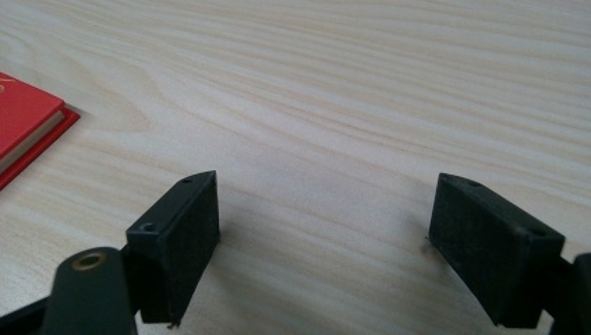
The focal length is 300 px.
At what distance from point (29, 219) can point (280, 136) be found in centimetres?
9.5

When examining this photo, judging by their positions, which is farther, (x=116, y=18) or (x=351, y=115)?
(x=116, y=18)

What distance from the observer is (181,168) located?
117 millimetres

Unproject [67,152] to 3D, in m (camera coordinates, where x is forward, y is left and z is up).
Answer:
(0.120, 0.091, 0.006)

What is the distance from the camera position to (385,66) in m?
0.145

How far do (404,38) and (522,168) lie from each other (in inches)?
3.27

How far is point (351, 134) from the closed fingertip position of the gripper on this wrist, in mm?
27

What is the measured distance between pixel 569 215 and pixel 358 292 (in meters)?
0.081

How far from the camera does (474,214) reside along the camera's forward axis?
72 mm

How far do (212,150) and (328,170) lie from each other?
47 mm

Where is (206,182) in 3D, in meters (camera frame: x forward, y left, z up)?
(0.079, 0.023, -0.004)

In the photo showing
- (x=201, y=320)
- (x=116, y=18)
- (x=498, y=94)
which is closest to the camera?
(x=201, y=320)

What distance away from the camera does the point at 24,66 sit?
0.145 metres

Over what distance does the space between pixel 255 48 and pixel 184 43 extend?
0.037 metres

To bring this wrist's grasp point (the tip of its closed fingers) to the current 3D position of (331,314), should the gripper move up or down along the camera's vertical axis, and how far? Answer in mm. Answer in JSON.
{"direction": "down", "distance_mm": 38}

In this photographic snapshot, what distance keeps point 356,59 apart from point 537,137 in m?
0.084

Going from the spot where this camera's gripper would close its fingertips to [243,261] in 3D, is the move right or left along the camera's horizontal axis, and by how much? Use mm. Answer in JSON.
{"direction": "left", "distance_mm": 26}

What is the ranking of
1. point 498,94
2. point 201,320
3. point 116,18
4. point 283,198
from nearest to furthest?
1. point 201,320
2. point 283,198
3. point 498,94
4. point 116,18

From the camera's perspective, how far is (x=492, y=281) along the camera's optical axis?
6.7 cm

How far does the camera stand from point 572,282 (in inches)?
2.18

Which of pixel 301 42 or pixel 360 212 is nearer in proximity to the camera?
pixel 360 212

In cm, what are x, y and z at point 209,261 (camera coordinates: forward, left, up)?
(9.9, 2.8, -3.1)

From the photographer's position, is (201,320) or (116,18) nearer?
(201,320)

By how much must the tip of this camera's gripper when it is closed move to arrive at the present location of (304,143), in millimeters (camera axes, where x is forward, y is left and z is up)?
(10, 5, 16)

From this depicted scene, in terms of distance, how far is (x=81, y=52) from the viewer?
15.1 centimetres

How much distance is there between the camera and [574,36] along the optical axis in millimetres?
154

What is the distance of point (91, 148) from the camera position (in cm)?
12.1
